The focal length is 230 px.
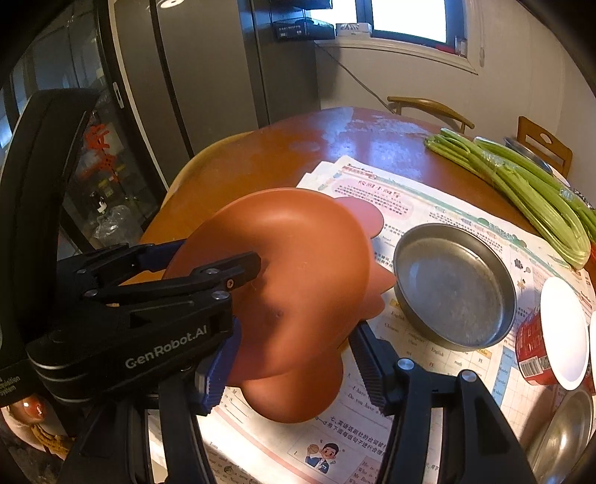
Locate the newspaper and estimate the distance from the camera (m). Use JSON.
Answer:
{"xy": [439, 209], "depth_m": 0.248}

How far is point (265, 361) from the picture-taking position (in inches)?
4.57

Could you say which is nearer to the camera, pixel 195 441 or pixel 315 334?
pixel 195 441

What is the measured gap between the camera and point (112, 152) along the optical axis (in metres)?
1.043

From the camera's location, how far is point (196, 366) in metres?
0.074

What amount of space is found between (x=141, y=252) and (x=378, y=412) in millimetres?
201

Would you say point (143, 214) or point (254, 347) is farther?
point (143, 214)

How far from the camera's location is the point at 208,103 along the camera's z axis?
2.481ft

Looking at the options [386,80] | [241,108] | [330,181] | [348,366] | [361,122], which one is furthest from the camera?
[386,80]

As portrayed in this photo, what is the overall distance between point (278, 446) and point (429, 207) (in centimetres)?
29.8

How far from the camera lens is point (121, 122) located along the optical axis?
964 millimetres

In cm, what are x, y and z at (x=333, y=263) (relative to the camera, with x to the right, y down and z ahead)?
(2.6, 0.2, 15.2)

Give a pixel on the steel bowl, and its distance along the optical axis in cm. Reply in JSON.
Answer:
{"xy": [455, 283], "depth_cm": 18.1}

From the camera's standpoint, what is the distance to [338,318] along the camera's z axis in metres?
0.125

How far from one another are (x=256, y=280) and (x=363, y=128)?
0.459m

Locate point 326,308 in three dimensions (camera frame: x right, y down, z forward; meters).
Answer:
(0.019, 0.029, 0.136)

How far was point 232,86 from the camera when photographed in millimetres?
661

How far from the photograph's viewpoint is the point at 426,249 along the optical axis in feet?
0.684

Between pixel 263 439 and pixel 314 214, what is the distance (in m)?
0.170
